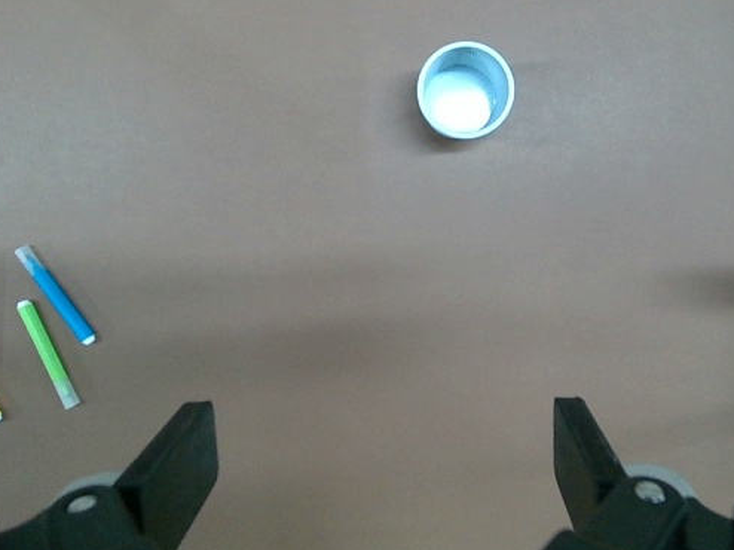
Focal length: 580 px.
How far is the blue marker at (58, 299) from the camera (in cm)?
65.8
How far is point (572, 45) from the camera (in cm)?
62.2
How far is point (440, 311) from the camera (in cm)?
63.9
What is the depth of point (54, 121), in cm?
64.1
